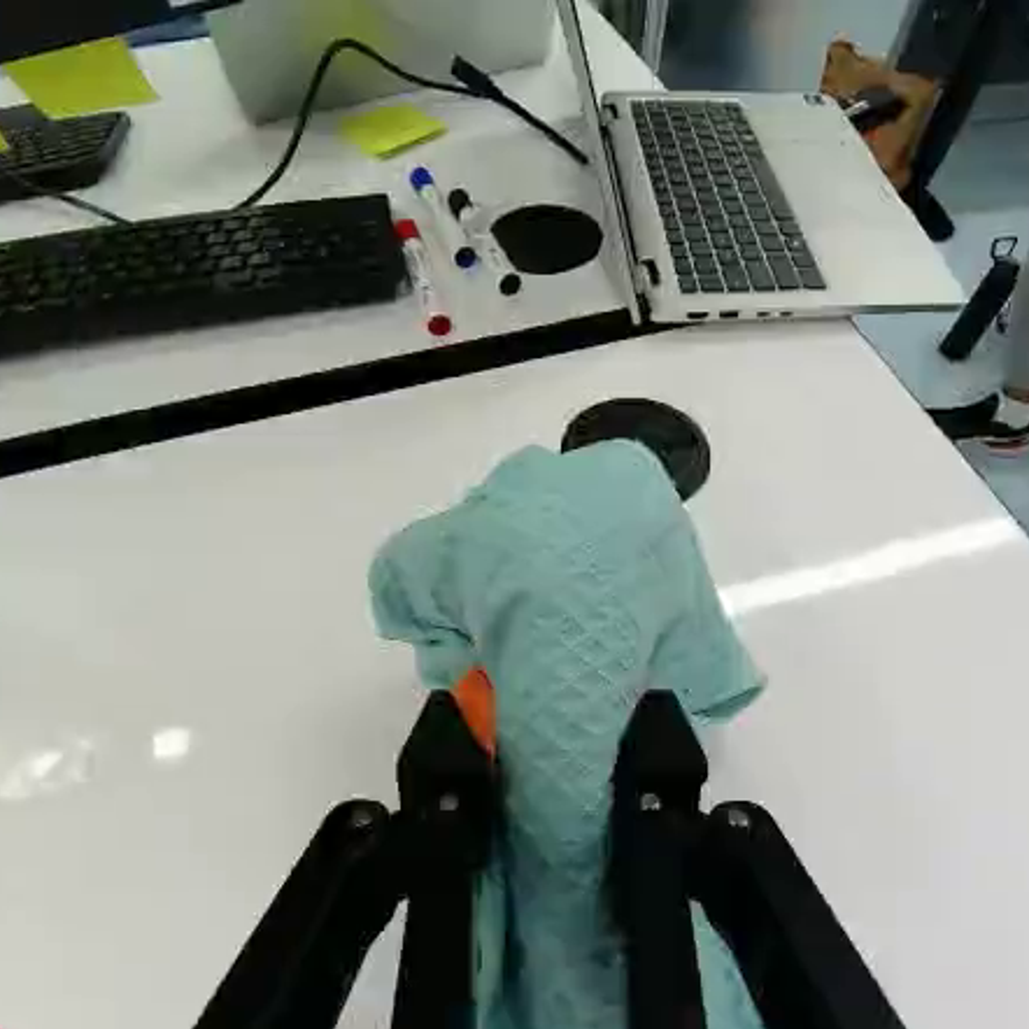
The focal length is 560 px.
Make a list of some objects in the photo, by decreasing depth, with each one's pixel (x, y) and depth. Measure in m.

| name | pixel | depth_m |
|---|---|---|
| yellow sticky note | [385, 131] | 0.508 |
| silver laptop | [720, 206] | 0.431 |
| black keyboard | [729, 226] | 0.418 |
| whiteboard marker | [457, 247] | 0.411 |
| whiteboard marker | [438, 322] | 0.373 |
| yellow sticky note | [98, 75] | 0.354 |

